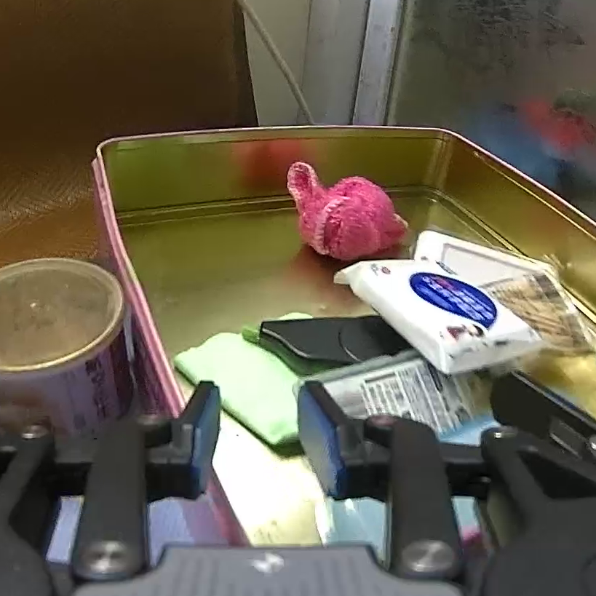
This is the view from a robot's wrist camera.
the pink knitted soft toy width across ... 59 mm
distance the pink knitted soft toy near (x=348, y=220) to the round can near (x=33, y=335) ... 211 mm
